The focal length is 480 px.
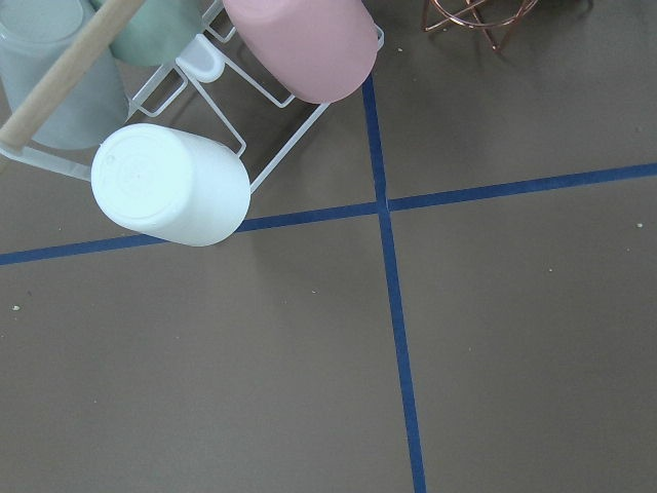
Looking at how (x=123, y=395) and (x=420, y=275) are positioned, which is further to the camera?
(x=123, y=395)

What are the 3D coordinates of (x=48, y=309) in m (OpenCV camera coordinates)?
(-0.255, 0.055, 0.433)

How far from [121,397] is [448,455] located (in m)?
0.287

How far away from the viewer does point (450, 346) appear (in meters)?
0.392

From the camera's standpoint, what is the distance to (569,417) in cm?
38.2

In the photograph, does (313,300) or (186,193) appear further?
(313,300)

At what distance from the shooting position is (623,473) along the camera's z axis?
0.377 metres

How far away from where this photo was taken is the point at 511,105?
38.6 cm

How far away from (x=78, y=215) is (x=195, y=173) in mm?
233

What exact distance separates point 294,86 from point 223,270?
0.172 meters

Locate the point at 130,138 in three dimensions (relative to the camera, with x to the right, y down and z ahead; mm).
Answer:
(-104, -58, 251)

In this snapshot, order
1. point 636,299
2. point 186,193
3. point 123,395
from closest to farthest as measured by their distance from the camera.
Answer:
point 186,193 < point 636,299 < point 123,395

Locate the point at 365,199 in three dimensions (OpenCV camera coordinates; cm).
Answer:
(3.1, -4.2, 40.0)

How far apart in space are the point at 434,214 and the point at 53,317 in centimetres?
35.1

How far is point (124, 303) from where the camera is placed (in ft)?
1.394

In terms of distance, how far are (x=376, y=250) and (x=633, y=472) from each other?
270 mm

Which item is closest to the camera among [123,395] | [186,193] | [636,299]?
[186,193]

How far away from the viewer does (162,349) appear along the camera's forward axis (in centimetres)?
42.1

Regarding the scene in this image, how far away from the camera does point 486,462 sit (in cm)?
38.9

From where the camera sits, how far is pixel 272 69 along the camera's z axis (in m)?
0.299

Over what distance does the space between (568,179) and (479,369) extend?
0.552 ft

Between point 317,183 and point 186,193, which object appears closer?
point 186,193

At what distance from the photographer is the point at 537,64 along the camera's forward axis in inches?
15.10
